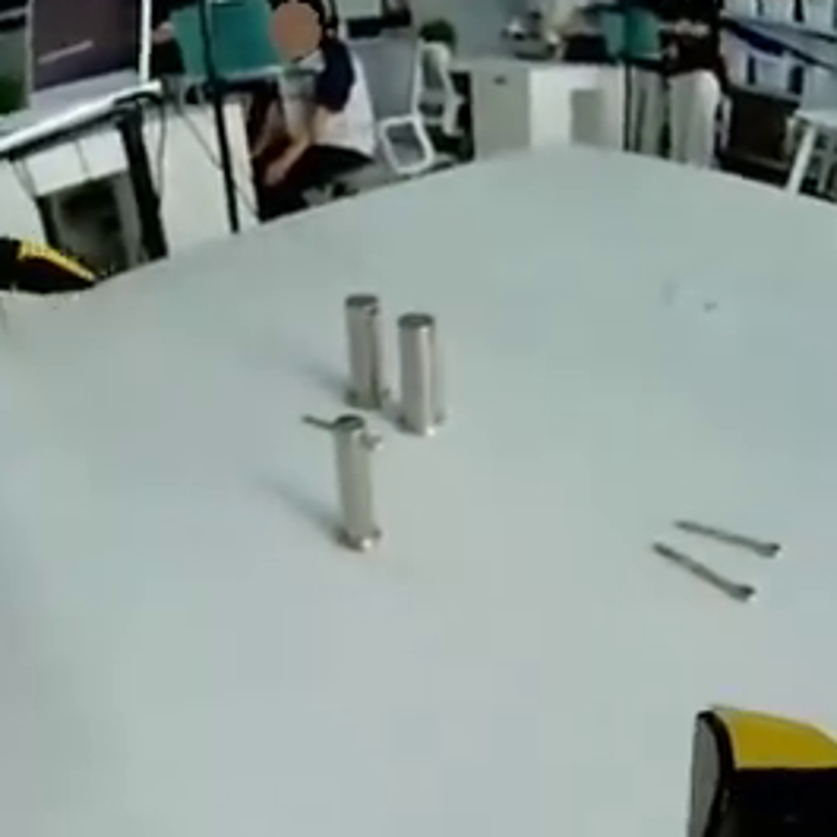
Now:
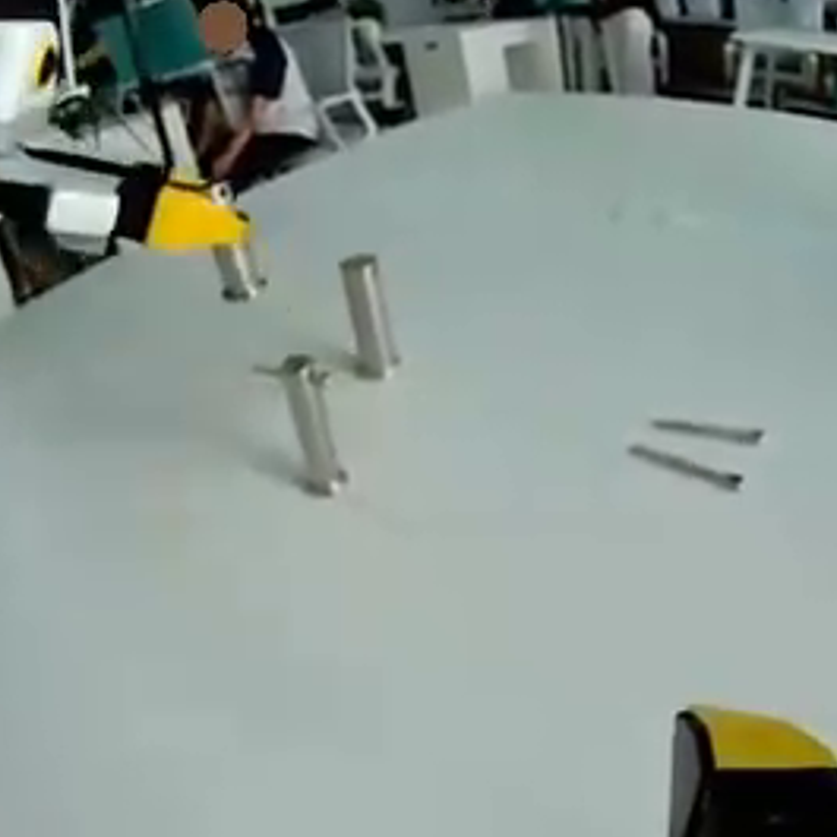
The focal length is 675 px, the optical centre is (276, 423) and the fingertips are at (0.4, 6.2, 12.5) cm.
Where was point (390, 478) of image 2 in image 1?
[422, 540]
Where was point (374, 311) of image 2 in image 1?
[425, 371]
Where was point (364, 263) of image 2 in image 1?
[421, 323]
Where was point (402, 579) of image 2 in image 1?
[424, 646]
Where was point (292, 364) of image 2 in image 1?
[345, 423]
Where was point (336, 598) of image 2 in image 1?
[359, 656]
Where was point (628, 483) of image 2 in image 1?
[647, 580]
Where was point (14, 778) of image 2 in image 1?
[24, 790]
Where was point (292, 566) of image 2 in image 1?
[319, 619]
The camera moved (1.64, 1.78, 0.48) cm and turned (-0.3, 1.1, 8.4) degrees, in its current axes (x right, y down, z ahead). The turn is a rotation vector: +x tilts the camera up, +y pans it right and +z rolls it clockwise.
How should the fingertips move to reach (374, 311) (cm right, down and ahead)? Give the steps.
Same point in image 1: (425, 371)
Lens distortion: small
Corrected for the turn = (425, 371) rotated by (0.3, -1.1, -8.4) degrees = (402, 347)
Disparity in y = 347 - 311 = 36 px
Pixels from centre = 347 - 423 = -76 px
Depth = (focal length * move down - pixels from centre * move ahead) / disparity = (675 * 1.78 - (-76) * 0.48) / 36 = (1201.5 - (-36.48)) / 36 = 1237.98 / 36 = 34.4 cm
Right of the camera = (x - centre x) * depth / focal length = (374 - 276) * 34.4 / 675 = 5.0 cm
Down from the camera = (y - centre y) * depth / focal length = (311 - 423) * 34.4 / 675 = -5.7 cm
From the fingertips = (right, down, depth) - fingertips = (5.0, -5.7, 34.4) - (0.4, 6.2, 12.5) = (4.6, -11.9, 21.9) cm
Between the fingers? no
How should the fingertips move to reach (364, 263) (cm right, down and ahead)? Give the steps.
Same point in image 1: (421, 323)
Lens distortion: small
Corrected for the turn = (421, 323) rotated by (0.3, -1.1, -8.4) degrees = (391, 301)
Disparity in y = 301 - 263 = 38 px
Pixels from centre = 301 - 423 = -122 px
Depth = (focal length * move down - pixels from centre * move ahead) / disparity = (675 * 1.78 - (-122) * 0.48) / 38 = (1201.5 - (-58.56)) / 38 = 1260.06 / 38 = 33.2 cm
Right of the camera: about 4.5 cm
Down from the camera: about -8.1 cm
From the fingertips = (right, down, depth) - fingertips = (4.5, -8.1, 33.2) - (0.4, 6.2, 12.5) = (4.1, -14.3, 20.7) cm
Between the fingers? no
